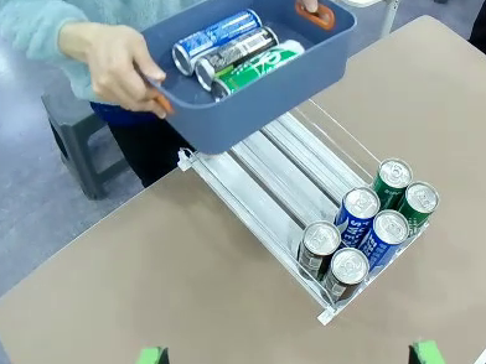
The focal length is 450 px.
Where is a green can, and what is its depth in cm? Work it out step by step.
Location: (394, 173)
Opposite edges: (376, 176), (403, 191)
Apparent size = sqrt((403 - 376)^2 + (191 - 176)^2) = 31 px
Physical size: about 4.5 cm
Distance from the camera = focal length * physical size / apparent size = 450 * 4.5 / 31 = 65.3 cm
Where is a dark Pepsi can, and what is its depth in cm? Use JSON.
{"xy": [389, 232], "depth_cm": 59.4}
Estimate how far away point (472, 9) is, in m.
2.560
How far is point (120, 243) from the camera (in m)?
0.703
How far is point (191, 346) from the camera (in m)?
0.642
